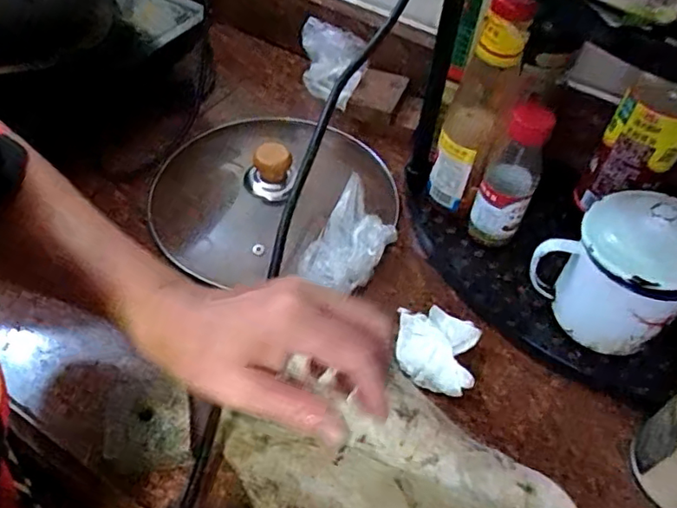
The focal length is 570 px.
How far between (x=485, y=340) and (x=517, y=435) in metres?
0.086

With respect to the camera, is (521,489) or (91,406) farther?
(91,406)

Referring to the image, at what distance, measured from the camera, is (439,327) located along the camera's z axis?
46.6 cm

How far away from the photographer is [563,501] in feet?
1.173

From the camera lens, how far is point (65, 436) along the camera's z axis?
40.6 centimetres

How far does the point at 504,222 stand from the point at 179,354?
1.143 ft

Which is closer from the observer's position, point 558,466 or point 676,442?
point 676,442

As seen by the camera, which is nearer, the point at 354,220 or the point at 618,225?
the point at 618,225

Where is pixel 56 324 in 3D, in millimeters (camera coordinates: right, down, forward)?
(-235, 60, 471)

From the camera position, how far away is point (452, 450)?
367 mm

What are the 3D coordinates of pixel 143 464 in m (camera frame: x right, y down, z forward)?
(-0.135, 0.146, 0.386)

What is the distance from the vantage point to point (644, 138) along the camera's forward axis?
1.609 feet

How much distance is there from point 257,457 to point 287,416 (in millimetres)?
146

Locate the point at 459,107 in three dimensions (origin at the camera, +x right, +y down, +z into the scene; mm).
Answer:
(117, -140, 570)

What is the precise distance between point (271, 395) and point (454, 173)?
13.19 inches

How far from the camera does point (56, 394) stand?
42.6 centimetres

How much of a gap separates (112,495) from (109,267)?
0.604 feet

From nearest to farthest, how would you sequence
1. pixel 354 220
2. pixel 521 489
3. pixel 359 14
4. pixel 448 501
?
pixel 521 489
pixel 448 501
pixel 354 220
pixel 359 14

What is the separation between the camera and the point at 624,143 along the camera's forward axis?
1.646 feet

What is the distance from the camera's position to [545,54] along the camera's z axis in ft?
1.686

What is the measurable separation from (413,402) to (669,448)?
17.0 cm

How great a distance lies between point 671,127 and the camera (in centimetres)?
47.4

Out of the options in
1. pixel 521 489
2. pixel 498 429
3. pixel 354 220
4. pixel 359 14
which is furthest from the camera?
pixel 359 14
